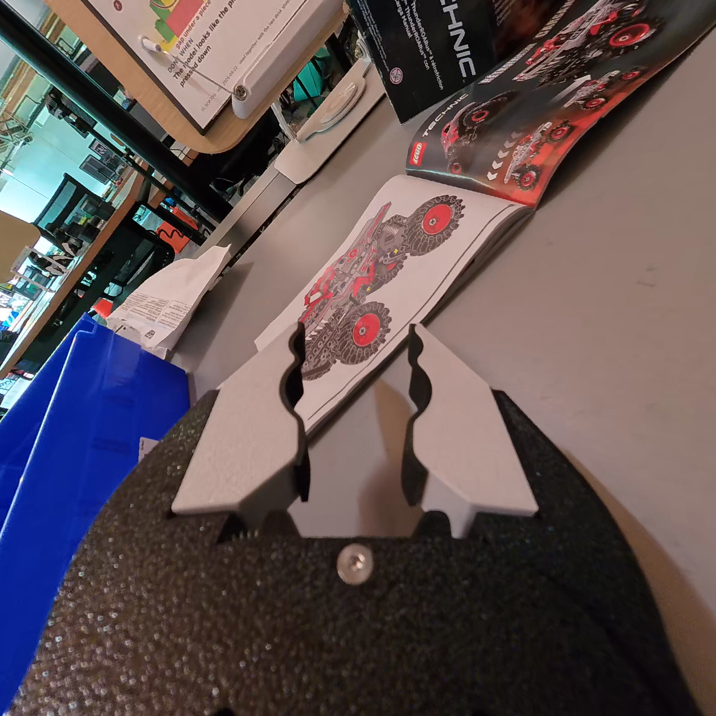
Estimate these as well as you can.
Nearer to camera: the point at [243, 311], or the point at [15, 393]? Answer: point at [243, 311]
What's the difference between how far the point at [364, 32] is and how far the point at [458, 498] is from the camera in m? Answer: 0.178
Report the depth value at the point at [631, 503]. In m, please. Answer: 0.098
